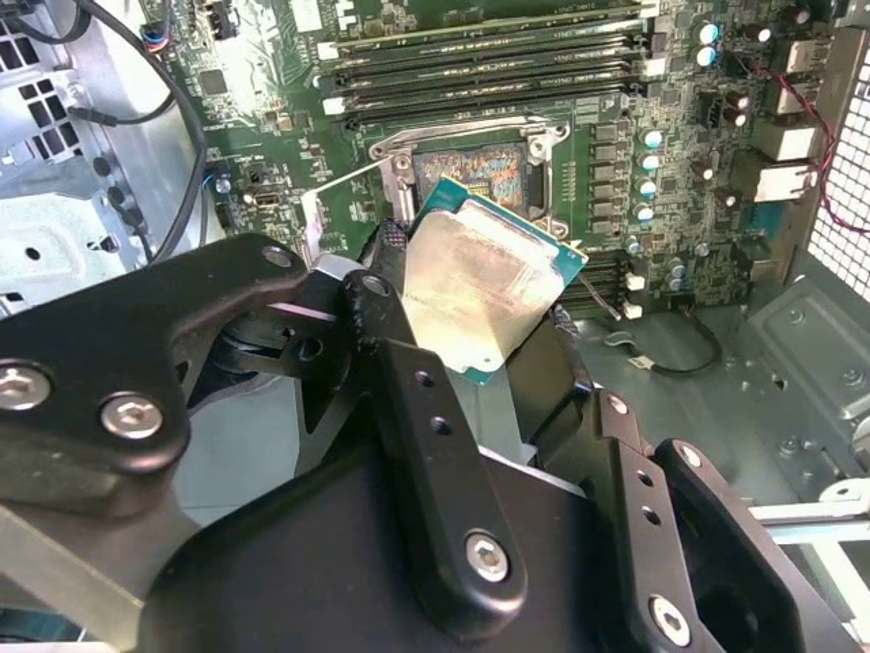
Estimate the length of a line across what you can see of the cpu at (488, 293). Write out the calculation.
Physical size ≈ 4.1 cm
Opposite edges: (407, 246), (538, 323)
Size in pixels = sqrt((538 - 407)^2 + (323 - 246)^2) = 152 px
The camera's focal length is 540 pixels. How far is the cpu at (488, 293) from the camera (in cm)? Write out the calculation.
Depth = focal length * physical size / size in pixels = 540 * 4.1 / 152 = 14.6 cm
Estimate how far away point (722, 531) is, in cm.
9.4
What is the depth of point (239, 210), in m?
0.301
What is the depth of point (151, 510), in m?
0.062
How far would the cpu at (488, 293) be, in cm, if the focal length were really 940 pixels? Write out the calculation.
Depth = focal length * physical size / size in pixels = 940 * 4.1 / 152 = 25.4 cm
